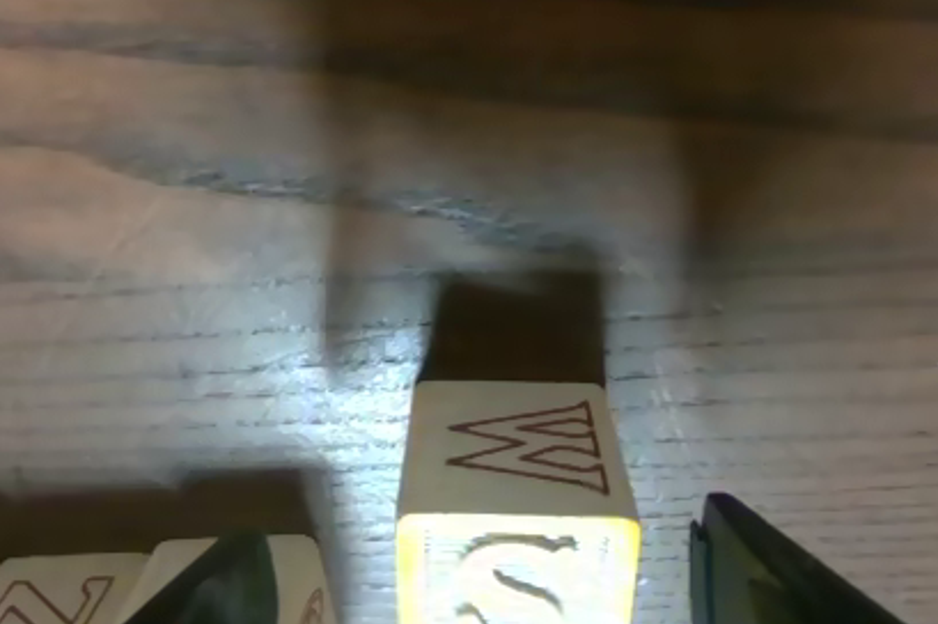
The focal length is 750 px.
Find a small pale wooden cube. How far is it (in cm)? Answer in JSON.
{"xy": [37, 618], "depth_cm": 12.1}
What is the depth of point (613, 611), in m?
0.095
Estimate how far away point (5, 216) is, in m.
0.107
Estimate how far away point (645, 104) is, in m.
0.097
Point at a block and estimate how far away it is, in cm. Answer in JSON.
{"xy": [514, 510], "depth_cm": 9.0}
